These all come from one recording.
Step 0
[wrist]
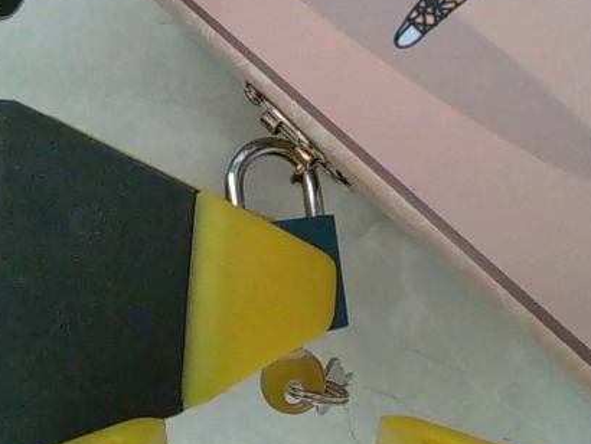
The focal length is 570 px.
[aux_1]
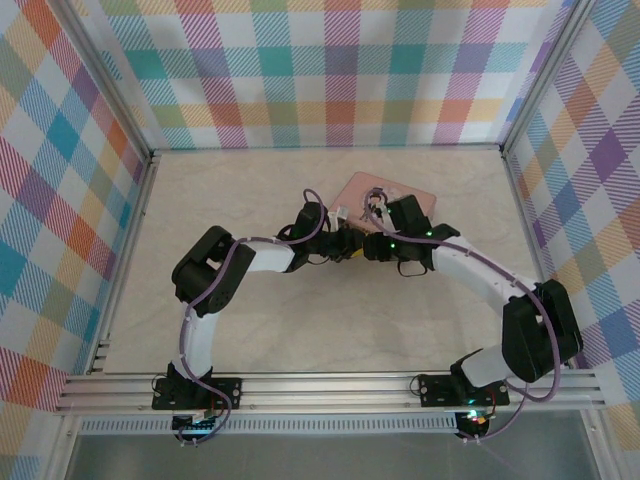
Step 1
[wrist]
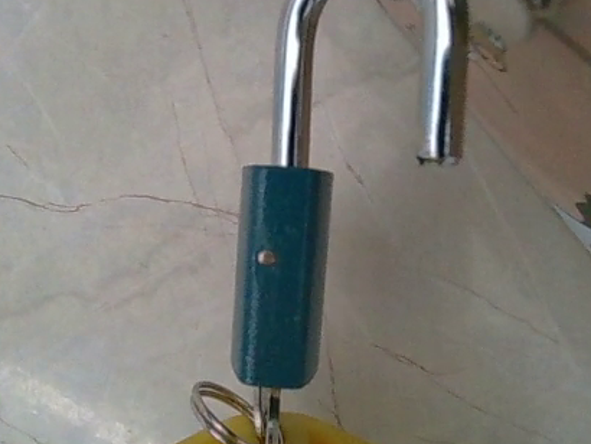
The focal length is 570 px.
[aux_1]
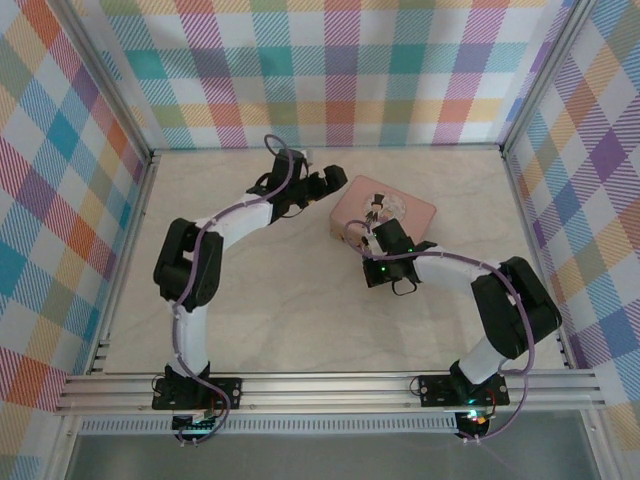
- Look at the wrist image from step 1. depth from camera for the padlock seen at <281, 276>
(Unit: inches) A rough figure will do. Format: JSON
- {"estimate_in": 3}
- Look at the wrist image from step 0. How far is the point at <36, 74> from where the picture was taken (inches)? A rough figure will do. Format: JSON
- {"estimate_in": 9}
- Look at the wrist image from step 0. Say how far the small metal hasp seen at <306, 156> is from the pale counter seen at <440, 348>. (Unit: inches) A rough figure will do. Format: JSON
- {"estimate_in": 4}
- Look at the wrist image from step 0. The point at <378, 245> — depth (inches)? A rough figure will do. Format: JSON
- {"estimate_in": 8}
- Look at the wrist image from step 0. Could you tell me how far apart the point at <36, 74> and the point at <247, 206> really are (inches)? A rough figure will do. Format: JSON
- {"estimate_in": 5}
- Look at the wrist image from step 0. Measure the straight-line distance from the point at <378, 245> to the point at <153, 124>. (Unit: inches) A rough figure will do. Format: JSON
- {"estimate_in": 4}
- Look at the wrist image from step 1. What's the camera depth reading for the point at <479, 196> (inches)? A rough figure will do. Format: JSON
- {"estimate_in": 4}
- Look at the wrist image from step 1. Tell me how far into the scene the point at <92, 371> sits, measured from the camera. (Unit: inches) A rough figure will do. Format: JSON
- {"estimate_in": 5}
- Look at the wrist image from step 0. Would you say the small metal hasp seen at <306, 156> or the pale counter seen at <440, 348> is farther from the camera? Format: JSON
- {"estimate": "pale counter"}
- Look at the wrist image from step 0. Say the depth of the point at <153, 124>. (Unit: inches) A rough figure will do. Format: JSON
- {"estimate_in": 9}
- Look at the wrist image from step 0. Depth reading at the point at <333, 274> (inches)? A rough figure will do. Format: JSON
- {"estimate_in": 4}
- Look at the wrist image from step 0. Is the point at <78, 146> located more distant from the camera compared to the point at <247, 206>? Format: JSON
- {"estimate": false}
